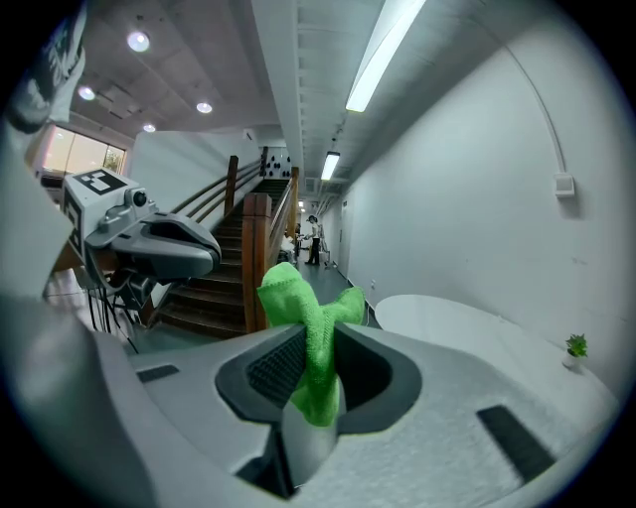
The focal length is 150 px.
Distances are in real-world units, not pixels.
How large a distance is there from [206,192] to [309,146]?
2.041 m

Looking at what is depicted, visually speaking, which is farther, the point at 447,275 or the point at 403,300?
the point at 447,275

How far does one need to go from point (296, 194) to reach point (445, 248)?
2700mm

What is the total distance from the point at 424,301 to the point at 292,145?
8.493ft

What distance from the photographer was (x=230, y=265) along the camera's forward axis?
1764 mm

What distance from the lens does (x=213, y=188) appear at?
2360 millimetres

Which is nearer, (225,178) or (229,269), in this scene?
(229,269)

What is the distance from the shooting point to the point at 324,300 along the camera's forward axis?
90.03 inches

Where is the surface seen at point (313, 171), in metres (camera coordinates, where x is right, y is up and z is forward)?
(-0.146, 1.998, 3.556)

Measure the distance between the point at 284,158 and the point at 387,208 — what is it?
4474 mm

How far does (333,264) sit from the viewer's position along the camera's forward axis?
464.3cm

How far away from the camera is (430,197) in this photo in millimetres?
966

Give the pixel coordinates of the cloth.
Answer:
(304, 317)

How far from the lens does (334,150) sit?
252.8 centimetres

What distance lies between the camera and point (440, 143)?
78.0cm

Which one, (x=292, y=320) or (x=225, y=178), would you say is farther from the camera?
(x=225, y=178)

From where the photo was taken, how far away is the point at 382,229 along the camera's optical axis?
1.804 meters

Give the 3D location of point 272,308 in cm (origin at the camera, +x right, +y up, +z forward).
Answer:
(-4.0, -5.1, 12.1)
